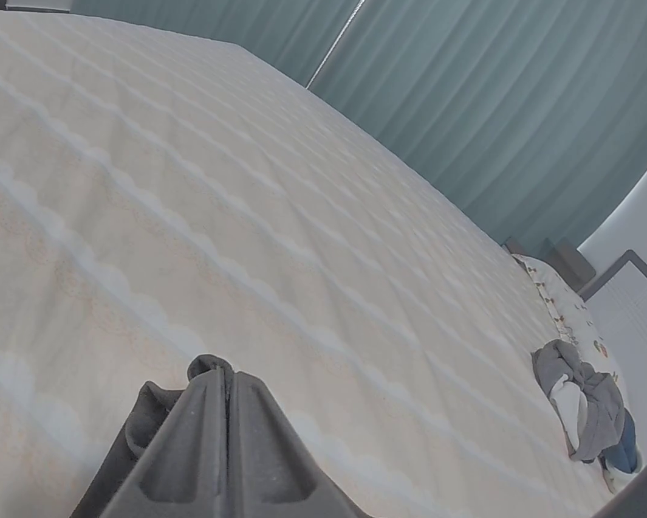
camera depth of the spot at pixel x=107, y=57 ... 12.8 in
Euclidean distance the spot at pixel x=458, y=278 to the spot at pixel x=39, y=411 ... 24.4 in
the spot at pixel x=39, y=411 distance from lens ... 3.6 in
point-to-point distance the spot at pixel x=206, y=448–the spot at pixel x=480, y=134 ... 67.3 in
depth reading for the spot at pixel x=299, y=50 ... 52.2 in
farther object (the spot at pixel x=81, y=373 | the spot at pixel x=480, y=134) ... The spot at pixel x=480, y=134
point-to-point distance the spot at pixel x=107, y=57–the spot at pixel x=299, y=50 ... 48.8 in
